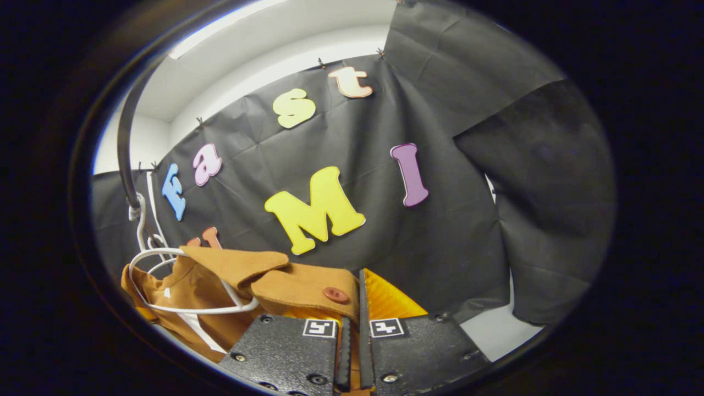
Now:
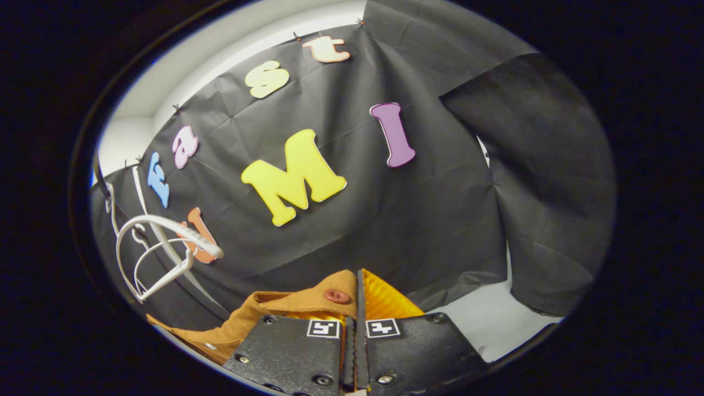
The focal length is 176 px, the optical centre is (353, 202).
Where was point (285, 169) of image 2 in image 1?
[308, 203]
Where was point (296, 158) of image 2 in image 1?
[320, 193]
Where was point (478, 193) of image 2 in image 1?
[484, 228]
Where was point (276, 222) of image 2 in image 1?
[295, 251]
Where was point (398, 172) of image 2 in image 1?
[412, 210]
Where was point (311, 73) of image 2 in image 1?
[336, 108]
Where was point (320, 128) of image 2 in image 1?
[344, 167]
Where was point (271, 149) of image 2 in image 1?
[296, 182]
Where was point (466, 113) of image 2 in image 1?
[476, 152]
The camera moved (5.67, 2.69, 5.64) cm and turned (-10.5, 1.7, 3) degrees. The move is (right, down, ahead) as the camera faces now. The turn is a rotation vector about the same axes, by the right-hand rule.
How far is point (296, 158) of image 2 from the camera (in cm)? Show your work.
Match in image 1: (320, 193)
Lens distortion: too large to triangulate
Depth by eye ~ 64.3 cm
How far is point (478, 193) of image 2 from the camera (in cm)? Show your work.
Match in image 1: (484, 228)
Lens distortion: too large to triangulate
Depth by eye ~ 66.8 cm
